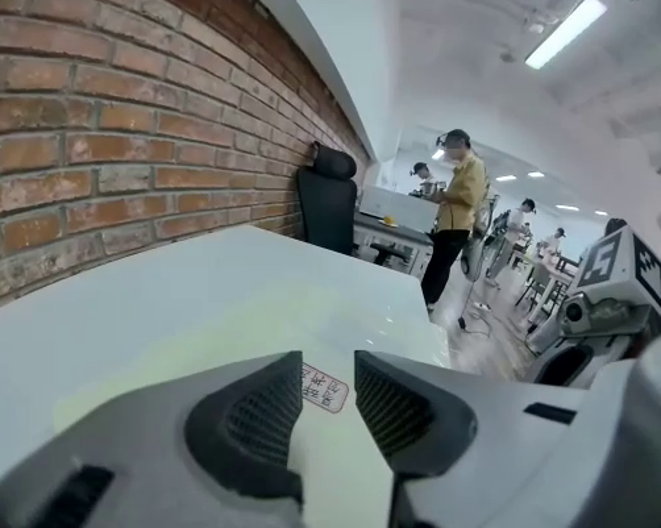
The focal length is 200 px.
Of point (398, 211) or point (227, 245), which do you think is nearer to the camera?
point (227, 245)

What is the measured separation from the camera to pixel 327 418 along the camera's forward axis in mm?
171

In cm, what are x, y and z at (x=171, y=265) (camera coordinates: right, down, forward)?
(-31.5, 0.5, 33.4)

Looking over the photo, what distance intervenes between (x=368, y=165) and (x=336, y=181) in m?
1.844

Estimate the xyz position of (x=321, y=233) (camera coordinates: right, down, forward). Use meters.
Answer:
(-0.044, -0.154, 1.004)

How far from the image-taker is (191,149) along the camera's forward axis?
0.369 m

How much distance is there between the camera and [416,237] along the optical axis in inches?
48.26

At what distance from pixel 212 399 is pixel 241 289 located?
0.297m

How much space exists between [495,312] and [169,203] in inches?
122.28

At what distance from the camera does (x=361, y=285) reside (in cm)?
44.9

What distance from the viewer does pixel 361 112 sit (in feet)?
3.503

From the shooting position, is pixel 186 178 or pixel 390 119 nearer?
pixel 186 178

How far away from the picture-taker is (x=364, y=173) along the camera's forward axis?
2484 mm

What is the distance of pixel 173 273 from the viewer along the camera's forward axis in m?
0.314

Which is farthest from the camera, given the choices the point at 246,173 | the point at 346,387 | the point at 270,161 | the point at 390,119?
the point at 390,119

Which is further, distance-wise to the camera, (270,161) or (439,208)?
(439,208)

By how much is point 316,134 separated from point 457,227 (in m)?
1.178

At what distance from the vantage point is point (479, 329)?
5.512 ft

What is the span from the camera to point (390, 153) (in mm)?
2652

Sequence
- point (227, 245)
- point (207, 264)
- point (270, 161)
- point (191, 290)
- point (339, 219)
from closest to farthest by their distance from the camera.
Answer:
point (191, 290)
point (207, 264)
point (227, 245)
point (270, 161)
point (339, 219)

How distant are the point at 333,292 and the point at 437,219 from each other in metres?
1.423

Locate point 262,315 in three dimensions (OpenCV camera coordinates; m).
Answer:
(-0.102, 0.078, 0.289)
